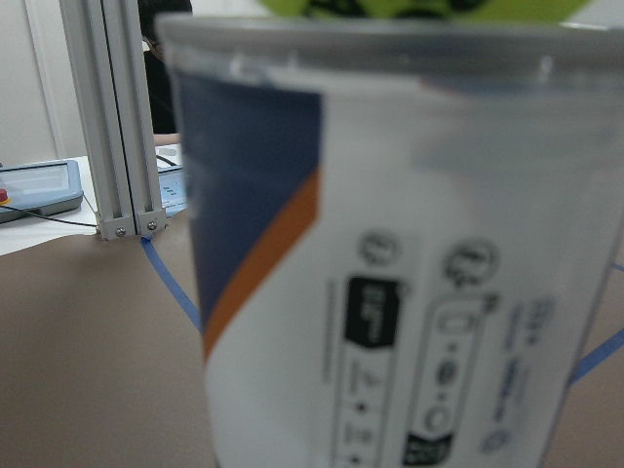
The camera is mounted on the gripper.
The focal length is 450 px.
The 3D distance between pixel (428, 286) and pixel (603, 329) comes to 335 mm.
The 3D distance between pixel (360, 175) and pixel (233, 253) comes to 44 mm.
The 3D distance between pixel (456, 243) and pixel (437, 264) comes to 8 mm.
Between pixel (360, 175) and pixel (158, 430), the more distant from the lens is pixel (158, 430).
